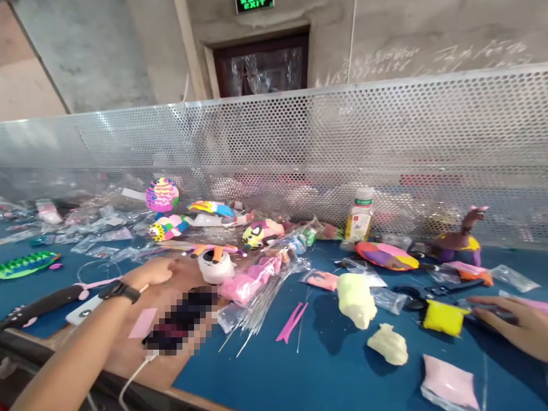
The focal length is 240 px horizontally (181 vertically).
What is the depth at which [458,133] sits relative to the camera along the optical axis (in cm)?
71.6

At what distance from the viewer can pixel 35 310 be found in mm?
429

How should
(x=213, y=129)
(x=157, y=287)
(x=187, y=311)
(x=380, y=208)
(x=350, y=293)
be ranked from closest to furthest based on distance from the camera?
(x=350, y=293) → (x=187, y=311) → (x=157, y=287) → (x=213, y=129) → (x=380, y=208)

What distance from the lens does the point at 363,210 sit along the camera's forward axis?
67.5 cm

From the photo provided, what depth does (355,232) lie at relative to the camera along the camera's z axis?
679mm

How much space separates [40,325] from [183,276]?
292 millimetres

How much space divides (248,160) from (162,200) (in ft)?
1.183

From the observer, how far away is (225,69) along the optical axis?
2.452 m

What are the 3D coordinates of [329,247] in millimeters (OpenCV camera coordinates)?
(154, 157, 662)

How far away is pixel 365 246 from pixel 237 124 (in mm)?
548

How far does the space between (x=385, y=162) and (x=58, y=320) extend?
0.949 meters

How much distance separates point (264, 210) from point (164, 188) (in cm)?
36.5

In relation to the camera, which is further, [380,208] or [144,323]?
[380,208]

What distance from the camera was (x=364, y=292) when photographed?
412 mm

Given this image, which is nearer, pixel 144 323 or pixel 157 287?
pixel 144 323

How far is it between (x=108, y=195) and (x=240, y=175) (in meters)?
0.589

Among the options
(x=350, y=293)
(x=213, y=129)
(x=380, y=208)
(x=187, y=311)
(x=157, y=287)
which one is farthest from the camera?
(x=380, y=208)

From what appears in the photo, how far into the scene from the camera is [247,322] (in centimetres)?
40.7

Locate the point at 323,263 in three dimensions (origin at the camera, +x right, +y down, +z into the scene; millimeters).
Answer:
(122, 194, 586)

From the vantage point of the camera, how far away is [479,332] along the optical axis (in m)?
0.395

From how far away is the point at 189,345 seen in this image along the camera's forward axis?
0.375m

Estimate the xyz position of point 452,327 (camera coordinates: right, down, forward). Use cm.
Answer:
(29.1, 26.4, 38.7)

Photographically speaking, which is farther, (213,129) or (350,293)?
(213,129)
